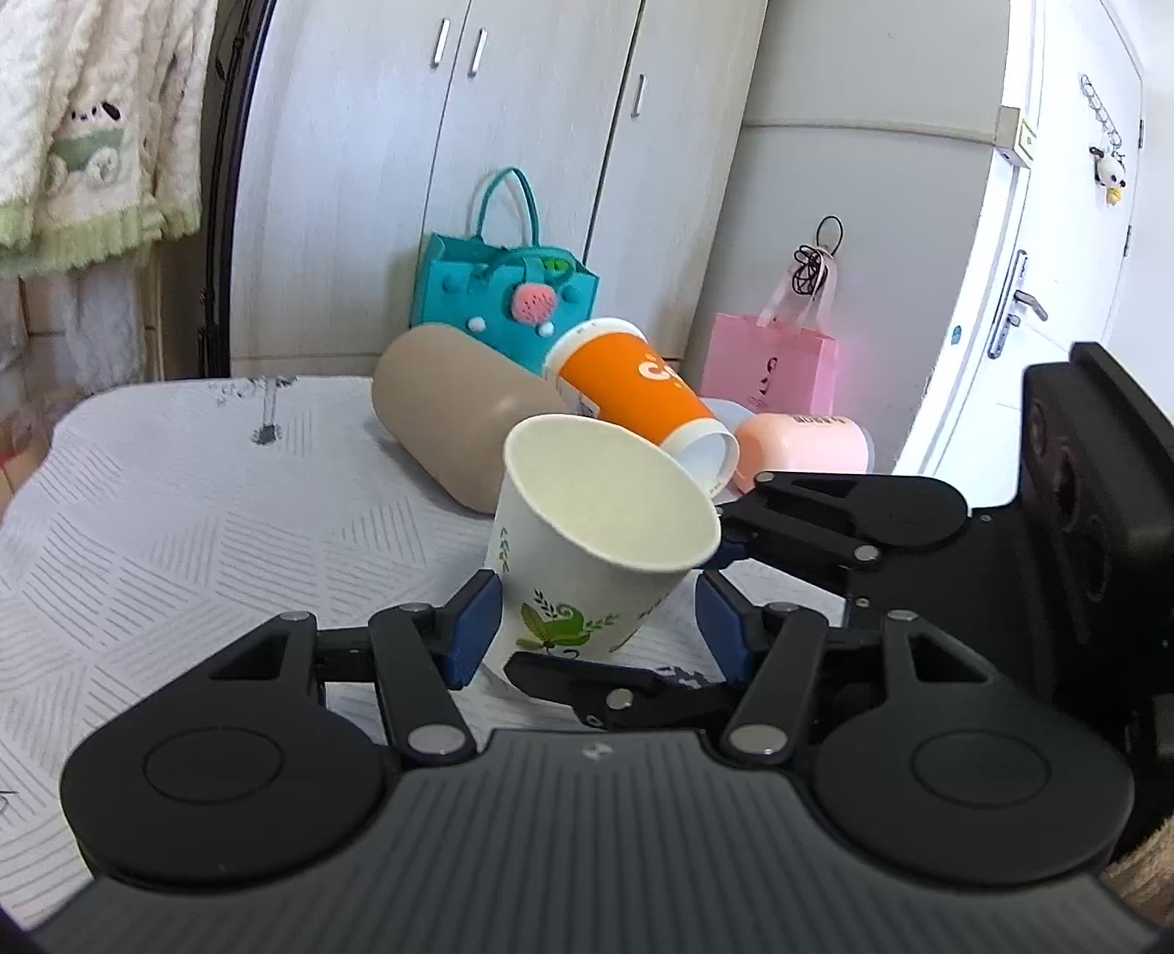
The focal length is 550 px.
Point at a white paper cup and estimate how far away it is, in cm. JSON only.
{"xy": [601, 525], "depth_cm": 17.2}
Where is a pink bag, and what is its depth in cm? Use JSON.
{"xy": [776, 359], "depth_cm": 101.4}
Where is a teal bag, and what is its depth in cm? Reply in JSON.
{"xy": [515, 299], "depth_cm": 81.6}
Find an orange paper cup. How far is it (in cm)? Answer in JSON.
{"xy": [601, 365], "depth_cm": 35.0}
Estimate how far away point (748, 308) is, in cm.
117.2
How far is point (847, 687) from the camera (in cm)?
9.3
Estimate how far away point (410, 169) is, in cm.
81.7
